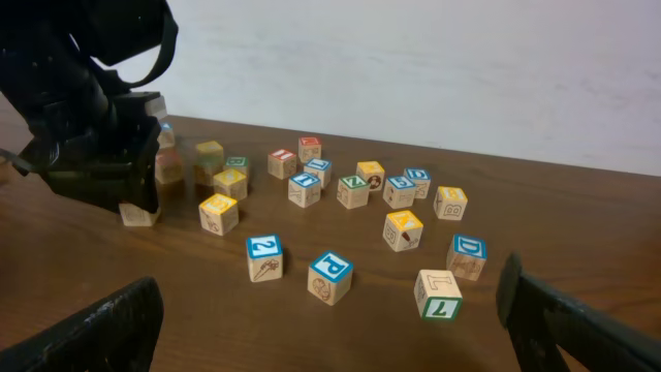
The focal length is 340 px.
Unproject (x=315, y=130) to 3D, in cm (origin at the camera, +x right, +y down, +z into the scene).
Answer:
(-2.2, -10.1, 62.8)

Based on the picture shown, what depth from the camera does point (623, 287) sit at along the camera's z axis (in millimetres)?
345

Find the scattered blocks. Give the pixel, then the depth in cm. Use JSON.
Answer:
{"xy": [331, 274], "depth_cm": 28.8}

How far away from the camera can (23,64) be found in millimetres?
211

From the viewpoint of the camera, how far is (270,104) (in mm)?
615

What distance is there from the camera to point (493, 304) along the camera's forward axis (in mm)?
313

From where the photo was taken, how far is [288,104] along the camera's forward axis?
0.610 m

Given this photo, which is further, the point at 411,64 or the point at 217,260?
the point at 411,64

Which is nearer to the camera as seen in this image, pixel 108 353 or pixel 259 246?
pixel 108 353

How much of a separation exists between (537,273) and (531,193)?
0.604 feet

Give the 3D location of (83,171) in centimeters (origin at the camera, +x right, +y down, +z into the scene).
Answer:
(-19.9, -1.1, 27.0)

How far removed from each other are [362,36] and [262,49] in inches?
6.62

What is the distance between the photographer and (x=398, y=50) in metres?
0.537

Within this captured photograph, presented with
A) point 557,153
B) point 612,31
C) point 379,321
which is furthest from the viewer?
point 557,153

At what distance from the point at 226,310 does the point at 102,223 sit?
19.3cm

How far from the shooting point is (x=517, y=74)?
1.733ft

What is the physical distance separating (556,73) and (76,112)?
620 millimetres

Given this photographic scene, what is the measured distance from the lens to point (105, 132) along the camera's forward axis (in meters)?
0.277
